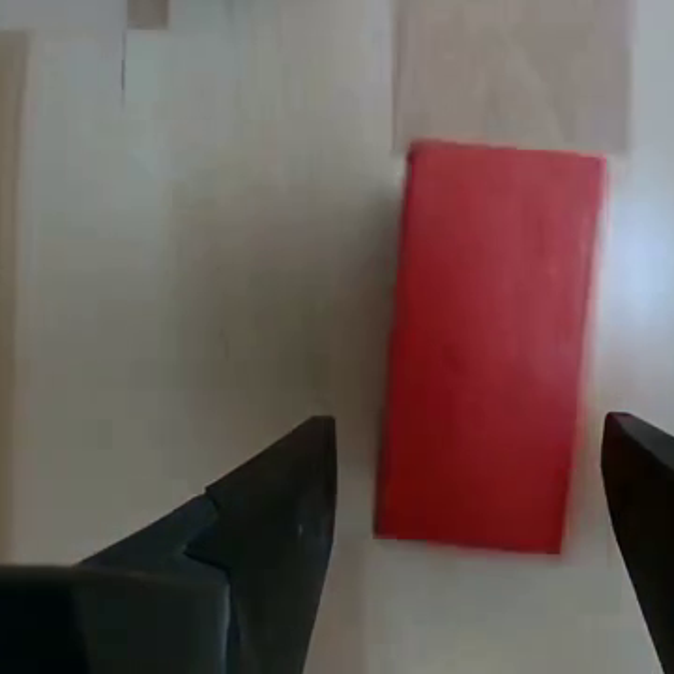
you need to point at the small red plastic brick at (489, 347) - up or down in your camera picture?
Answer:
up
